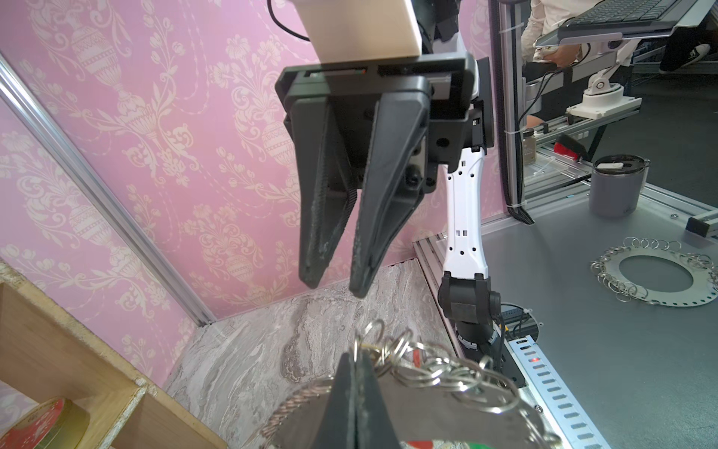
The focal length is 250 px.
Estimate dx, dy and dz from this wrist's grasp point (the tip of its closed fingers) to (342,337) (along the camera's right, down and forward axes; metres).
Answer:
(-0.030, 0.201, 0.486)

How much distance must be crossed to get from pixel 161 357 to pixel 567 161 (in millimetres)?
1331

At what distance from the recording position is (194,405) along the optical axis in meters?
0.57

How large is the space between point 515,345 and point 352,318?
335mm

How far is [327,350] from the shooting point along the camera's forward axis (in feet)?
1.86

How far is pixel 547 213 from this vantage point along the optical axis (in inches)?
26.33

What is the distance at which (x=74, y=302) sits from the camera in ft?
1.79

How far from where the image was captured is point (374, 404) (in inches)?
2.68

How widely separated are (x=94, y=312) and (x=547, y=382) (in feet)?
2.98

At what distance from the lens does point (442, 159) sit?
15.1cm

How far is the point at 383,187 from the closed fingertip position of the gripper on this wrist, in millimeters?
65

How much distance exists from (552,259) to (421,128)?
611mm

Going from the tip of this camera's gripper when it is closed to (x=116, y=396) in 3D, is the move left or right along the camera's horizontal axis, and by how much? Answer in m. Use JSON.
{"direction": "left", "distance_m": 0.342}

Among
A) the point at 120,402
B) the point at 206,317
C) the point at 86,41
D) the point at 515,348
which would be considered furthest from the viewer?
the point at 206,317

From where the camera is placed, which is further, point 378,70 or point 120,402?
point 120,402

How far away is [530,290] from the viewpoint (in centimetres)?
51.1

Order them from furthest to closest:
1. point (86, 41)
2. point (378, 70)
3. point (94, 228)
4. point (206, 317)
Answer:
1. point (206, 317)
2. point (94, 228)
3. point (86, 41)
4. point (378, 70)

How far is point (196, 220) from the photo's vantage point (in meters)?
0.70

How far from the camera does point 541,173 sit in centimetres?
81.5

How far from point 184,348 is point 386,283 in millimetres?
620

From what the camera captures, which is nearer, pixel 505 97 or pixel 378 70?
pixel 378 70

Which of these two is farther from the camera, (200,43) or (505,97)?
(505,97)

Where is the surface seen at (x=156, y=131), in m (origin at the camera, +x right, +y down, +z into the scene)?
(-0.471, -0.195, 0.593)

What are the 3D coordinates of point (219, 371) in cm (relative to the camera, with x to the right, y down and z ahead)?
(-33.7, 35.0, 62.4)

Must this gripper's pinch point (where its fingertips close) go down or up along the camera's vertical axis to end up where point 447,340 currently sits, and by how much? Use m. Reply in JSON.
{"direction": "down", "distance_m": 0.168}

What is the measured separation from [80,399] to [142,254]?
1.325 ft

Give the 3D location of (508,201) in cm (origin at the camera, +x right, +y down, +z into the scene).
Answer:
(41.7, -4.8, 68.9)
